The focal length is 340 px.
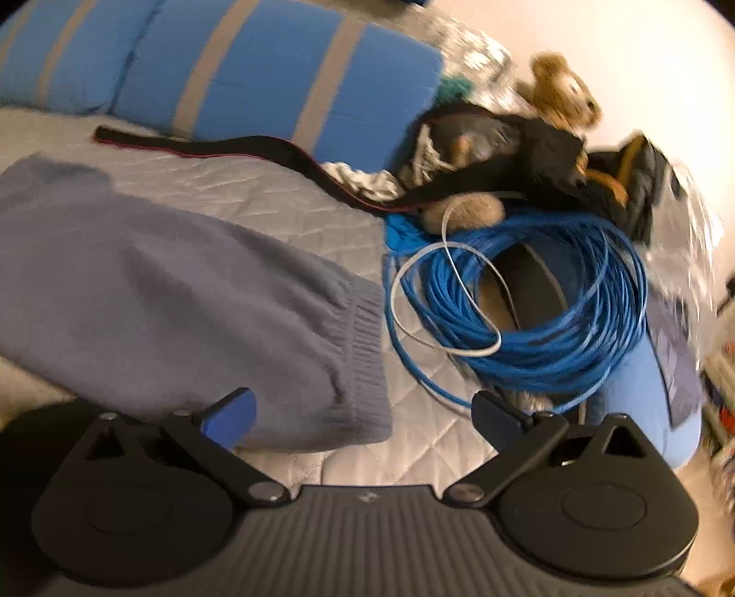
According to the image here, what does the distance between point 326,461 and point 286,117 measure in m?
0.532

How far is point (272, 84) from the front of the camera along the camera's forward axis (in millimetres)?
474

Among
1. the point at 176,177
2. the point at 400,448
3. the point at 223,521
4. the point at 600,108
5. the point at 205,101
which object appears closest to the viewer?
the point at 223,521

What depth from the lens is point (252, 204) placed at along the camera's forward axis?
0.407m

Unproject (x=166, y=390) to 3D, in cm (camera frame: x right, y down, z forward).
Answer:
(-12.2, 4.9, 18.0)

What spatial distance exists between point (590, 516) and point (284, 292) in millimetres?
254

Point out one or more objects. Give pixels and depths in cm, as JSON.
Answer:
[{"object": "loose white strap", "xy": [481, 353], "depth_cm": 31.1}, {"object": "ribbed cuff", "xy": [363, 349], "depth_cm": 25.2}]

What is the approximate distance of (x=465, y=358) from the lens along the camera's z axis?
0.341 m

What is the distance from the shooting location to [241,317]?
0.237 metres

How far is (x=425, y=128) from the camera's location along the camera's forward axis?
0.533 m

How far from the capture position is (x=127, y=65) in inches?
16.16

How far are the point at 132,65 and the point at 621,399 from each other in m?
0.905

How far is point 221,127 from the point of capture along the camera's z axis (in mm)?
491

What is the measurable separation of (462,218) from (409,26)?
18.93 inches

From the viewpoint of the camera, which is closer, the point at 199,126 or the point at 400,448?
the point at 400,448

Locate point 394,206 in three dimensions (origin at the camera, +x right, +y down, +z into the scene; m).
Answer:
(0.046, -0.168, 0.534)

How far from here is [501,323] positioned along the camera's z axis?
43.5 cm
